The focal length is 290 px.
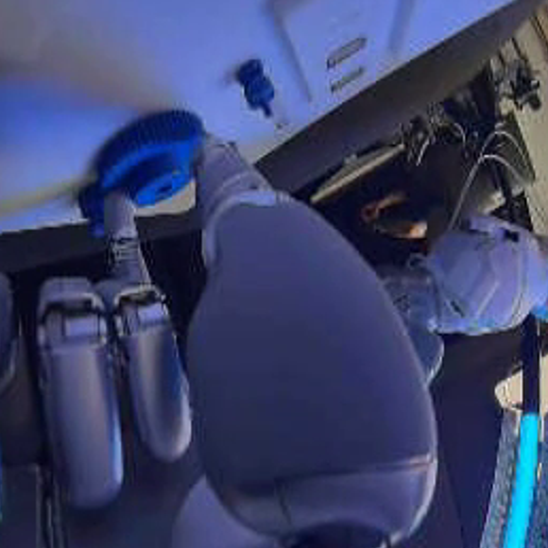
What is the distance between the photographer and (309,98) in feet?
0.613

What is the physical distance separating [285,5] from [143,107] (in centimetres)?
6.6

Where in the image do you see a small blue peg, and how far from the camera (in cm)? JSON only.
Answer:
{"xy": [255, 83], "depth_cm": 11.8}

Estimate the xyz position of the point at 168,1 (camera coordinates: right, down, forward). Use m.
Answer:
(-0.026, -0.062, 0.062)

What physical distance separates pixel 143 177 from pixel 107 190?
2.3 cm

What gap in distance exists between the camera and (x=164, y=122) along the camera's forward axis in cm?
11.3

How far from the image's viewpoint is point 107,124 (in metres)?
0.096

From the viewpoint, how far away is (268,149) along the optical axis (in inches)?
10.15

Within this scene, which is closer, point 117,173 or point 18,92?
point 18,92

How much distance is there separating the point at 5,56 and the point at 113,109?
5.0 centimetres

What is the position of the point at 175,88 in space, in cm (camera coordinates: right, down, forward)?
(-3.8, -6.2, 10.3)

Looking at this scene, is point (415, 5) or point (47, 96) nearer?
point (47, 96)

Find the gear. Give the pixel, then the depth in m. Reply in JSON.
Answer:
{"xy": [143, 158], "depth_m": 0.116}

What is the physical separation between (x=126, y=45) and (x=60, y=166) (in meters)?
0.063

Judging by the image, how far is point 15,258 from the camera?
16.4cm

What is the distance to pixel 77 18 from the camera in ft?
0.157

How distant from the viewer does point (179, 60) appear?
89 millimetres

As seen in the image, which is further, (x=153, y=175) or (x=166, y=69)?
(x=153, y=175)

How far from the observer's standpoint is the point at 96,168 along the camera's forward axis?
0.121 m
